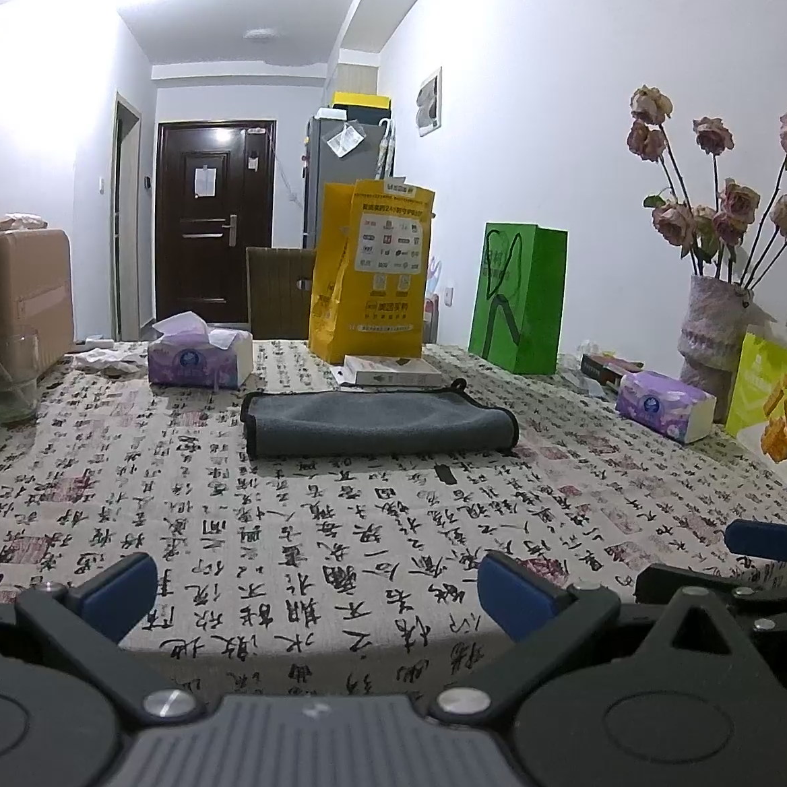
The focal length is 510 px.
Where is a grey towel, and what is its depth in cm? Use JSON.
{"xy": [323, 423], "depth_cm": 49.9}
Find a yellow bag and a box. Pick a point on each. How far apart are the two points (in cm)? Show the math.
Yellow bag: pixel (368, 295), depth ≈ 78.4 cm
Box: pixel (671, 407), depth ≈ 57.6 cm
Offset across the image ≈ 45.1 cm
Depth offset = 78.4 − 57.6 = 20.8 cm
Total distance = √(offset across the image² + depth offset²) = √(45.1² + 20.8²) = 49.7 cm
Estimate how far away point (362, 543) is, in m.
0.363
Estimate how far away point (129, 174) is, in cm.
380.0
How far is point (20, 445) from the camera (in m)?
0.484
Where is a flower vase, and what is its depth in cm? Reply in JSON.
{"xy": [712, 331], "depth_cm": 62.6}
